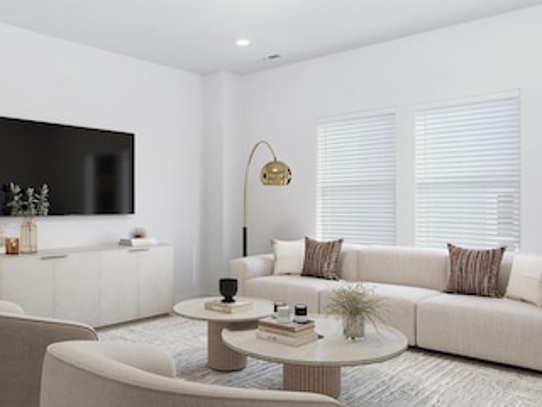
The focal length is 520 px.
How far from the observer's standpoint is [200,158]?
6454 millimetres

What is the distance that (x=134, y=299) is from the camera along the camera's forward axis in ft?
16.5

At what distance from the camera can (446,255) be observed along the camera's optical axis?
4745 millimetres

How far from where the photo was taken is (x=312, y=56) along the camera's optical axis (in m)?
5.85

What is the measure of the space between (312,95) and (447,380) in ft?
11.3

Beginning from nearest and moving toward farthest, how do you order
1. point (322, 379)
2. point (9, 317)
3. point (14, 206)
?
point (9, 317) < point (322, 379) < point (14, 206)

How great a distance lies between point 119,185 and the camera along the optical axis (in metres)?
5.40

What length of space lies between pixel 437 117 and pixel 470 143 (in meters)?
0.39

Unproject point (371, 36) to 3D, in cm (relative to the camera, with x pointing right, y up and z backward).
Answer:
(96, 161, -518)

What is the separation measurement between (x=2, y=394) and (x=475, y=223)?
410cm

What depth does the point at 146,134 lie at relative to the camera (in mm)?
5779

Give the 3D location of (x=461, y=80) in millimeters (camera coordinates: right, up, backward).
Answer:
(1703, 1110, -4913)

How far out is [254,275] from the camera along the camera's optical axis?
208 inches

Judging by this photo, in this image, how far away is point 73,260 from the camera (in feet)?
14.8

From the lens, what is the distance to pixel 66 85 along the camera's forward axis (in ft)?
16.4

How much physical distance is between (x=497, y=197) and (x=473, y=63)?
121 cm

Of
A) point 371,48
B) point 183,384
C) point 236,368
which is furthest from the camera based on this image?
point 371,48

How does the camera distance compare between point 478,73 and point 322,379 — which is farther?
point 478,73

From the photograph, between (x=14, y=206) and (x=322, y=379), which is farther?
(x=14, y=206)

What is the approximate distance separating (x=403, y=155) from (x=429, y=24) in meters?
1.21

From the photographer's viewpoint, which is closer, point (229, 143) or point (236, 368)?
point (236, 368)

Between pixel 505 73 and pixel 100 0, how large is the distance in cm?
344

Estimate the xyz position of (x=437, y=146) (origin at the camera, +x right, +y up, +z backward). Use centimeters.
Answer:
(156, 54, -511)
